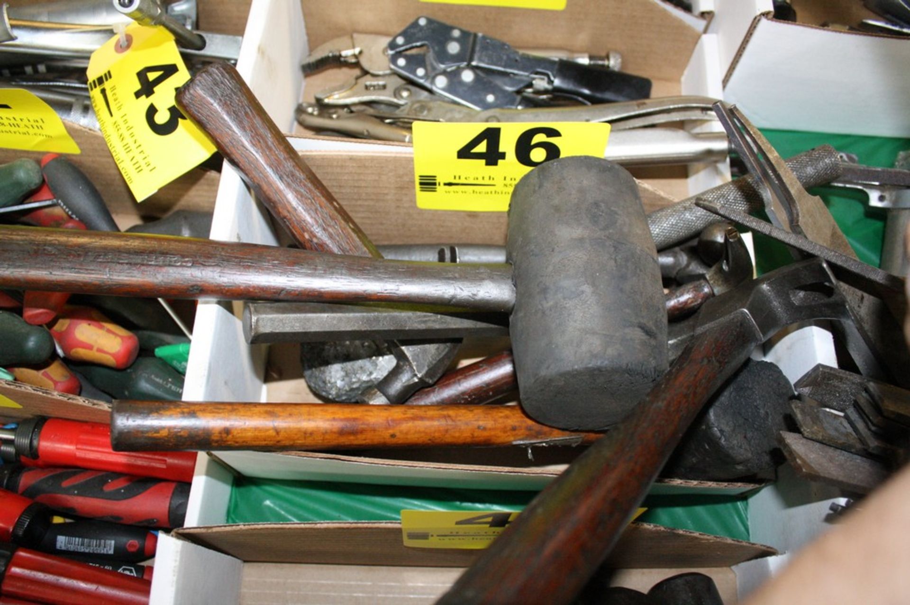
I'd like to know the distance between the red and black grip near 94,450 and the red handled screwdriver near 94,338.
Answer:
about 6.5 centimeters
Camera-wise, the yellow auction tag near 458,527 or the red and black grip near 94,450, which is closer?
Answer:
the yellow auction tag
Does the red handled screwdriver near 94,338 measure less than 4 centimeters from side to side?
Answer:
yes
